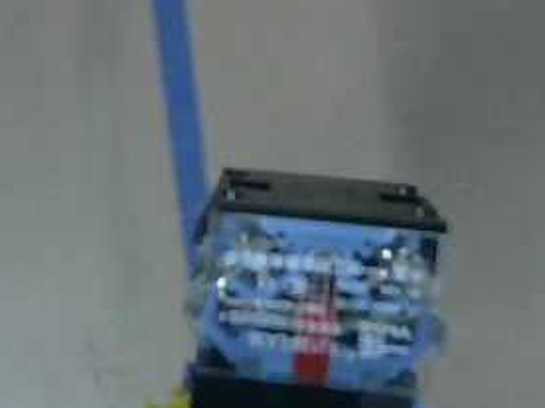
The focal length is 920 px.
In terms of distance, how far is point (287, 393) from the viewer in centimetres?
13.3

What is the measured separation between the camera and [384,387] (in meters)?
0.132

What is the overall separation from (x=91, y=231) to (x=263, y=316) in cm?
15.2

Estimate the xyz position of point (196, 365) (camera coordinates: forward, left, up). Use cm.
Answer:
(13.7, 1.1, -2.4)

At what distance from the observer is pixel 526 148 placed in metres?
0.277

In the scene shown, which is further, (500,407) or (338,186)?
(500,407)

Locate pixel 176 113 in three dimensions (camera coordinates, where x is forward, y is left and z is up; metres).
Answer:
(0.269, 0.028, 0.027)

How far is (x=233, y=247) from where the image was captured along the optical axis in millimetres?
130

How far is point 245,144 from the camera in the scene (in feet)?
0.891

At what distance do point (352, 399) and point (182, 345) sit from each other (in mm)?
150

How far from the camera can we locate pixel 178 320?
276 millimetres

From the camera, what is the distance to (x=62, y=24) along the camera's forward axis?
264mm

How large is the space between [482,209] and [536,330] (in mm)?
40

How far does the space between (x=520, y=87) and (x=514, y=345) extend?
7.7cm

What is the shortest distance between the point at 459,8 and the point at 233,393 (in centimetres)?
17.2

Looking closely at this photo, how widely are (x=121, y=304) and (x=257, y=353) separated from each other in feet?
0.496

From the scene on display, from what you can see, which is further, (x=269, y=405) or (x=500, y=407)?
(x=500, y=407)

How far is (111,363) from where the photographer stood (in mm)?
276

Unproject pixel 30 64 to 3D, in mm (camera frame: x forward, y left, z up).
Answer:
(265, 71, 41)

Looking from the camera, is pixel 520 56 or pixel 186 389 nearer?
pixel 186 389

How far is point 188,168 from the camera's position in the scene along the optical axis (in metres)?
0.271
